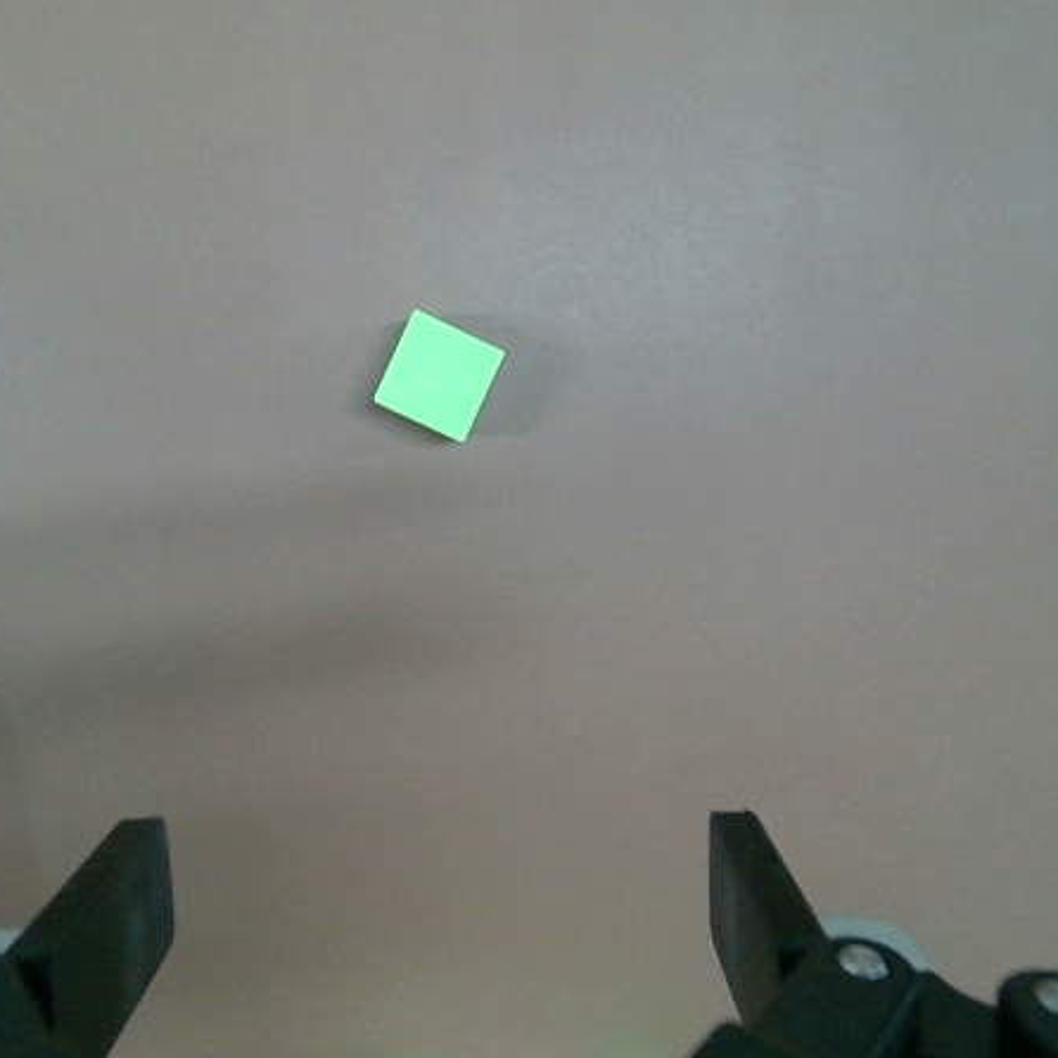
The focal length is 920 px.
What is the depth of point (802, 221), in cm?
60.0
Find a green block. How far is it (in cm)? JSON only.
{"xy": [437, 380], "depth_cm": 55.0}
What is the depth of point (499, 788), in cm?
65.2
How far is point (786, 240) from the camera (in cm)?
60.2
